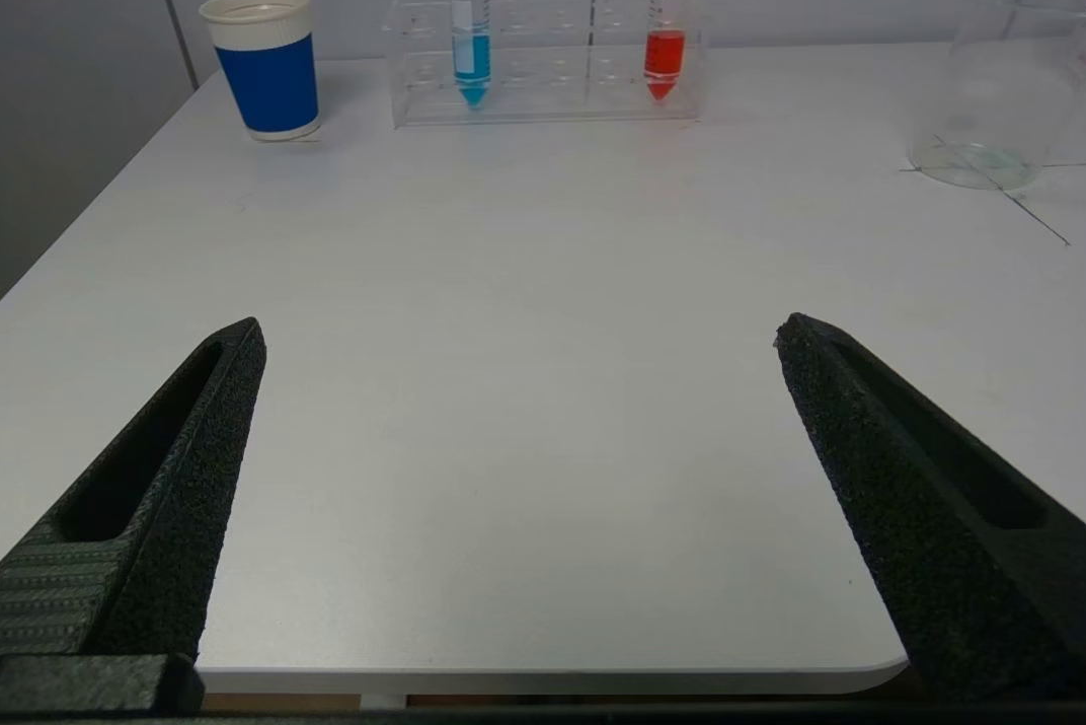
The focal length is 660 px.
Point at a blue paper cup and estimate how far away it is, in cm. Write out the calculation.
Location: (261, 28)
Edge pixels: (224, 70), (314, 62)
Apparent span = sqrt((314 - 224)**2 + (70 - 62)**2) = 90 px
Actual span ~ 6.5 cm
Distance from the camera = focal length * actual span / apparent span = 660 * 6.5 / 90 = 47.7 cm
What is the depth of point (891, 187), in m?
0.420
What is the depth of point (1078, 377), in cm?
29.1
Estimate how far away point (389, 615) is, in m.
0.224
